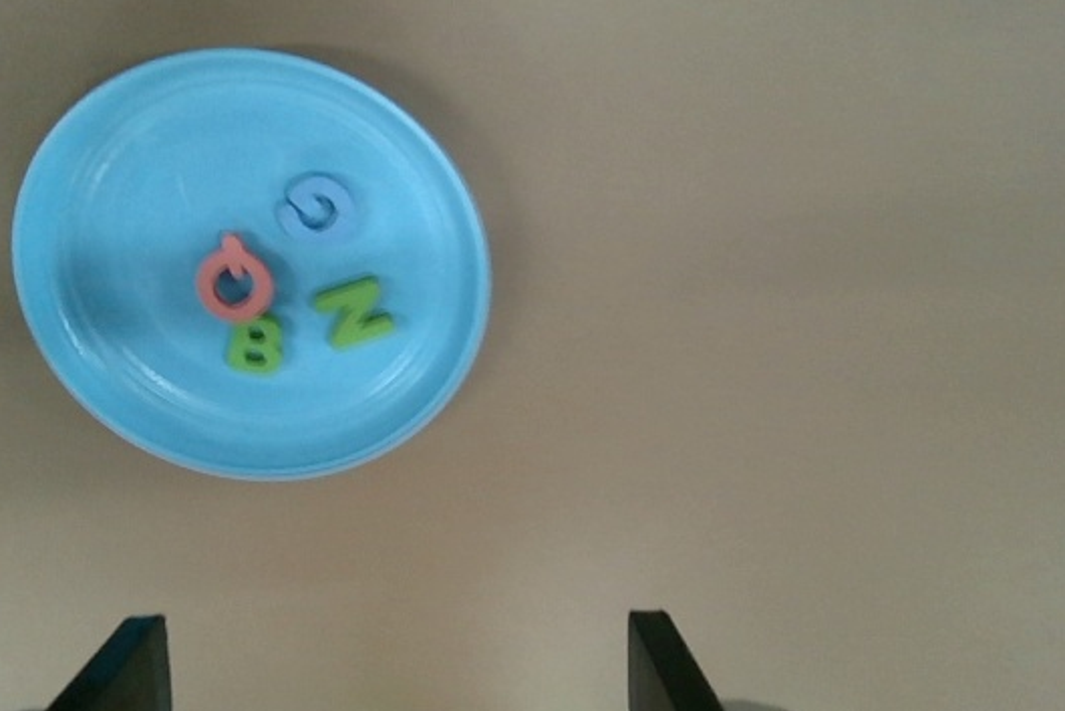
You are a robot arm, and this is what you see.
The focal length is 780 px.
<question>Do you know how wide the blue plate is? No need to be exact. Don't use digits.</question>
<answer>twenty centimetres</answer>
<question>how far away is the blue plate from the camera in this shot
No need to be exact. Don't use digits.</question>
<answer>thirty-two centimetres</answer>
